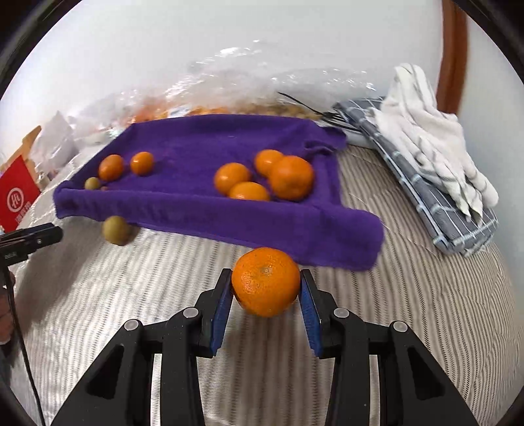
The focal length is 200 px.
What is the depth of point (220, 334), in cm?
7.3
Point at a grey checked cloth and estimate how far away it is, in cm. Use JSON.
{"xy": [428, 206], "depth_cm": 16.5}
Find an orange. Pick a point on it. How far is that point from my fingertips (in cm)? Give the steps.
Where the fingertips would meet: at (267, 278), depth ≈ 12.9 cm
Orange: at (266, 277), depth ≈ 10.0 cm
Forward = object depth - fingertip depth = 10.0 - 12.9 = -2.9 cm
Right of the fingertips ≈ -0.1 cm
Down from the fingertips ≈ -0.9 cm
Distance = sqrt(forward^2 + right^2 + down^2) = sqrt((-2.9)^2 + (-0.1)^2 + (-0.9)^2) = 3.0 cm
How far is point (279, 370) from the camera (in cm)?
9.8
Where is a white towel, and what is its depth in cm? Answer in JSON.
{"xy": [428, 136], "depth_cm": 17.7}
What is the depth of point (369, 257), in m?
0.144
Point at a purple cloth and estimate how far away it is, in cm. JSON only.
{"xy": [177, 199], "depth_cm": 14.6}
